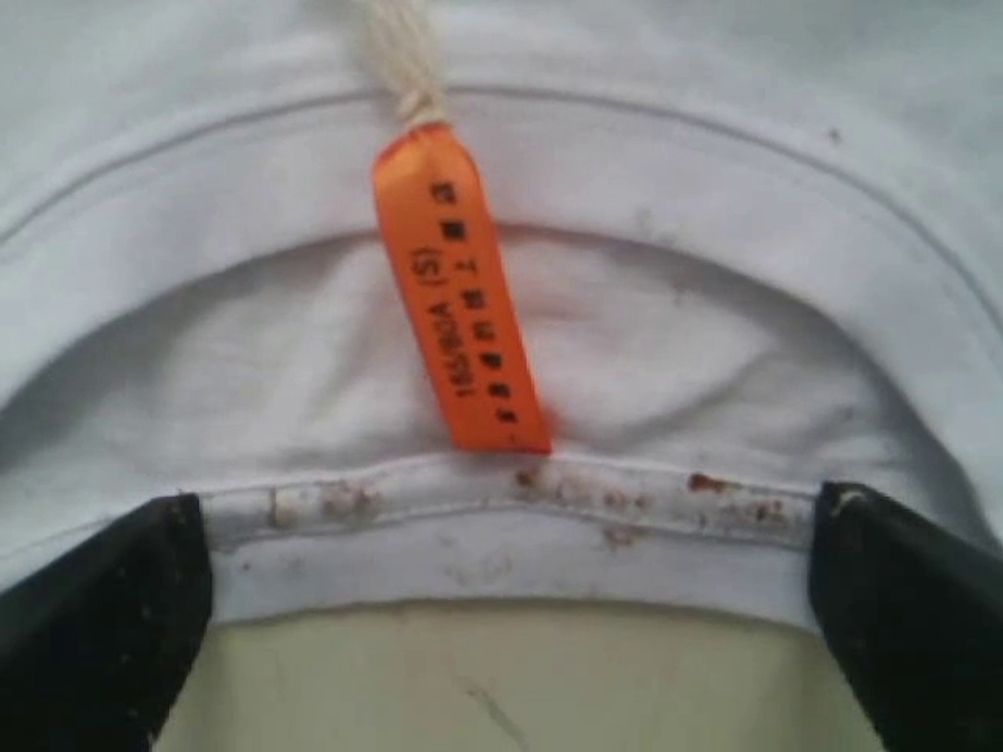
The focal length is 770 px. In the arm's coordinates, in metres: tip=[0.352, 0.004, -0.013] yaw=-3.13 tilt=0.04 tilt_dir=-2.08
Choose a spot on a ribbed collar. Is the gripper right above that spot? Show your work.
Ribbed collar: at (519, 535)
Going straight down, the gripper lands at: (509, 541)
Error right in the image ≈ 0.001 m
Error up in the image ≈ 0.001 m
Image right, in the arm's axes = (cos(yaw), sin(yaw)) = (cos(-3.13), sin(-3.13)) = (-1.000, -0.012)
Image up, in the arm's axes = (-sin(yaw), cos(yaw)) = (0.012, -1.000)
Move = error right * image right + error up * image up = 0.001 * (-1.000, -0.012) + 0.001 * (0.012, -1.000) = (-0.001, -0.001) m
Target = tip + move = (0.352, 0.004) + (-0.001, -0.001) = (0.351, 0.003) m
Distance to move = sqrt((-0.001)^2 + (-0.001)^2) = 0.001 m
Lined up (within 0.02 m)? 0.001 < 0.02, so yes
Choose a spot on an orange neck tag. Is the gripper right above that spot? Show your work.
Orange neck tag: at (459, 289)
Going straight down, the gripper lands at: (509, 541)
Error right in the image ≈ -0.006 m
Error up in the image ≈ 0.044 m
Image right, in the arm's axes = (cos(yaw), sin(yaw)) = (cos(-3.13), sin(-3.13)) = (-1.000, -0.012)
Image up, in the arm's axes = (-sin(yaw), cos(yaw)) = (0.012, -1.000)
Move = error right * image right + error up * image up = -0.006 * (-1.000, -0.012) + 0.044 * (0.012, -1.000) = (0.007, -0.044) m
Target = tip + move = (0.352, 0.004) + (0.007, -0.044) = (0.359, -0.040) m
Distance to move = sqrt(0.007^2 + (-0.044)^2) = 0.045 m
Lined up (within 0.02 m)? 0.045 >= 0.02, so no
